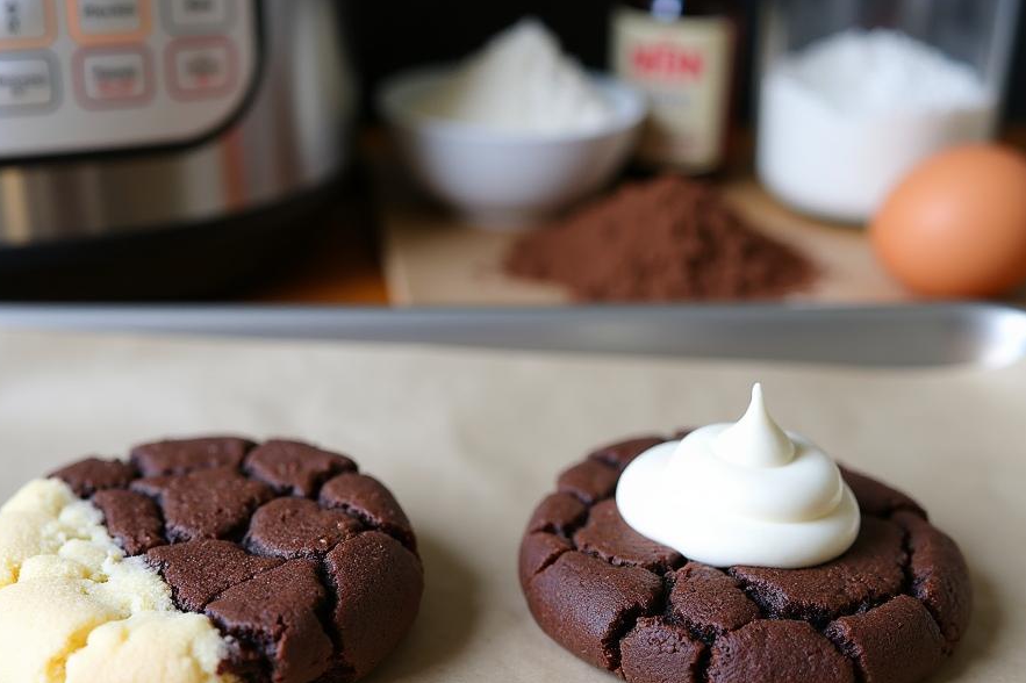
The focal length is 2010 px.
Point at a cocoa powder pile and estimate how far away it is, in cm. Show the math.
Position in the image: (659, 247)
Edge pixels: (516, 242), (811, 264)
Size in pixels = √((811 - 516)² + (264 - 242)²) = 296 px
Physical size ≈ 8.9 cm
Distance from the camera = focal length × physical size / size in pixels = 2010 × 8.9 / 296 = 60.4 cm
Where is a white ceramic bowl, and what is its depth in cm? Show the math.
Position in the image: (504, 156)
Edge pixels: (397, 143), (624, 160)
Size in pixels = √((624 - 397)² + (160 - 143)²) = 228 px
Physical size ≈ 7.1 cm
Distance from the camera = focal length × physical size / size in pixels = 2010 × 7.1 / 228 = 62.6 cm
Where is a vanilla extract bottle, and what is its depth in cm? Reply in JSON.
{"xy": [681, 37], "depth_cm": 64.9}
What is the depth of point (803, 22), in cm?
67.6
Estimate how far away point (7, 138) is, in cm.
54.1
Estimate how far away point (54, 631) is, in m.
0.439
